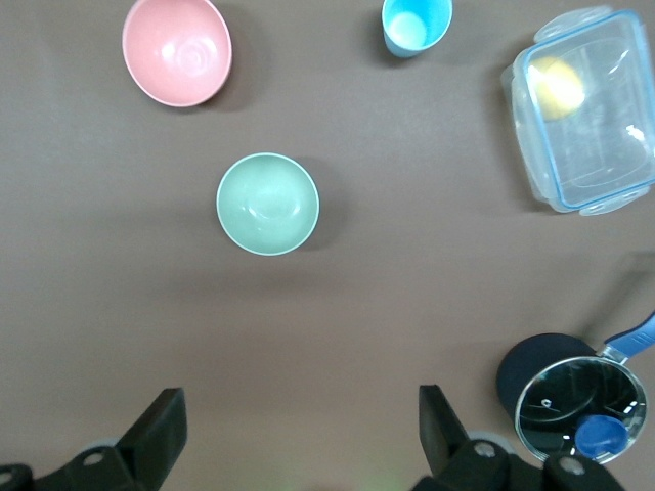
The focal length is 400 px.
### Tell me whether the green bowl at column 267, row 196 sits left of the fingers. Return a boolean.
True

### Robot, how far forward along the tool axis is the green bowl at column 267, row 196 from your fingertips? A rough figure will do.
411mm

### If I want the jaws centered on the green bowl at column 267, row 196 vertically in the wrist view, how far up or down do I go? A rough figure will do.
84mm up

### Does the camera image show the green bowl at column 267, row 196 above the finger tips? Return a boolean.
True

